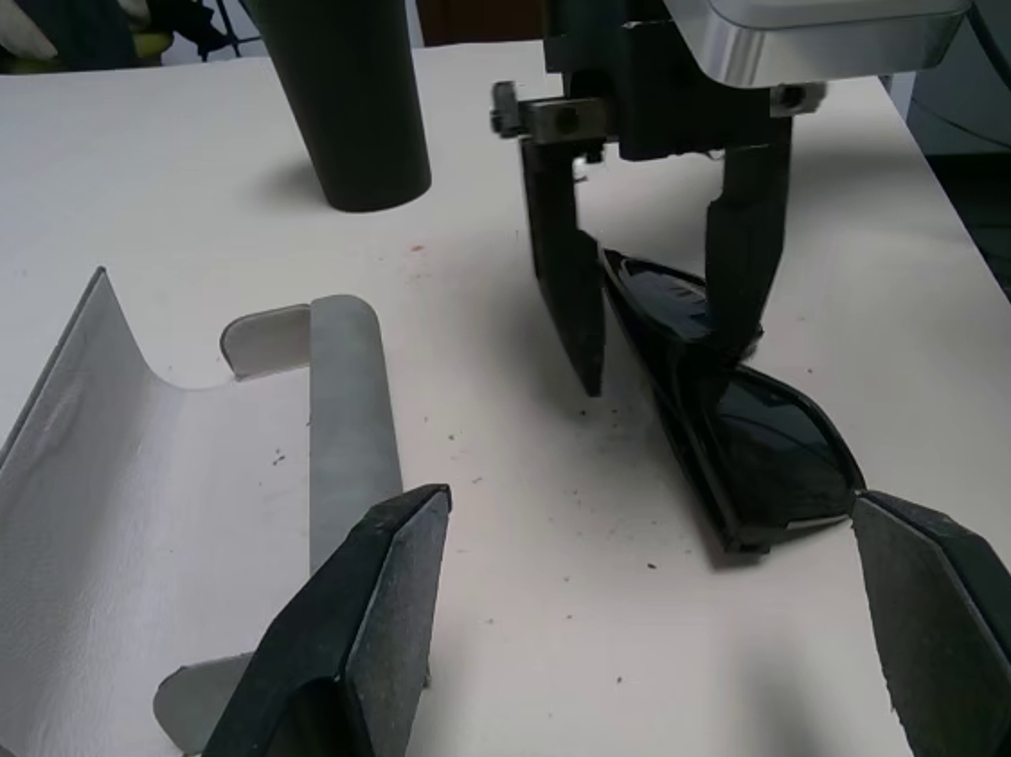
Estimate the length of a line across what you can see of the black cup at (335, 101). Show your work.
Actual span: about 6.2 cm
Opposite edges: (292, 108), (416, 89)
Span in pixels = sqrt((416 - 292)^2 + (108 - 89)^2) = 125 px
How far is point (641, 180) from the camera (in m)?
0.373
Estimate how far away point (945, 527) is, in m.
0.094
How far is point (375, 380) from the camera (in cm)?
22.0
